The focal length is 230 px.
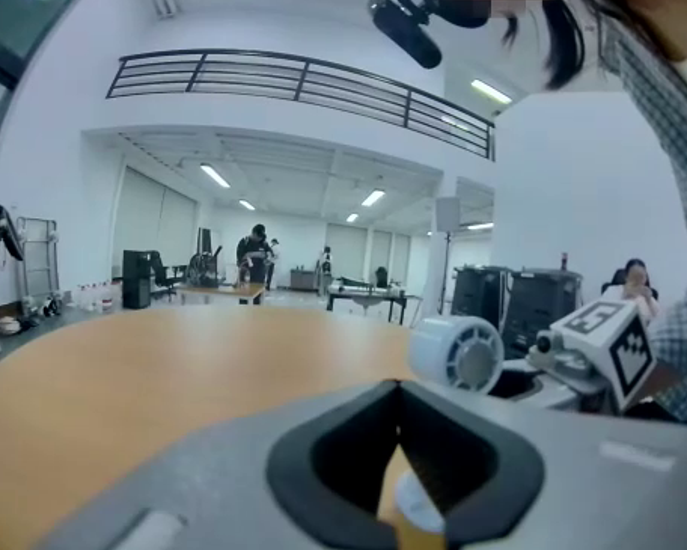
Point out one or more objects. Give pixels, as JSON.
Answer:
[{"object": "fan", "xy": [458, 353]}]

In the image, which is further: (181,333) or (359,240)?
(359,240)

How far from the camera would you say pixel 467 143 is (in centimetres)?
258.4

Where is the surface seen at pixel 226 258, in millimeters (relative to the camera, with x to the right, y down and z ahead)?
(-2924, -403, 5488)

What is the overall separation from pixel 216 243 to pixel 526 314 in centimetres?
619.3

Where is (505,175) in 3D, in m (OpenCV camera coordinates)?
(1.966, -1.255, 2.223)

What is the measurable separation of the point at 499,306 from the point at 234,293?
270.1cm

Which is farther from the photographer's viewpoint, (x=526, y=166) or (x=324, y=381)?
(x=526, y=166)

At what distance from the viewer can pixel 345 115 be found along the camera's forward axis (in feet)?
6.944

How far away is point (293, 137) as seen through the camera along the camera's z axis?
2.146 m

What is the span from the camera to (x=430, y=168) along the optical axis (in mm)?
2344

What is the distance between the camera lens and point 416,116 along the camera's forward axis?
2424 millimetres

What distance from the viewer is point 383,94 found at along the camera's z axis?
2.323 metres

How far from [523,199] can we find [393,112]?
185.8 centimetres

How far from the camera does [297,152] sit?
293.5 centimetres

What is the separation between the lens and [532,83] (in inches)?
93.42

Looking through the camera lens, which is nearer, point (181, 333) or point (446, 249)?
point (181, 333)

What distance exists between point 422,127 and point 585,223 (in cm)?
219.7
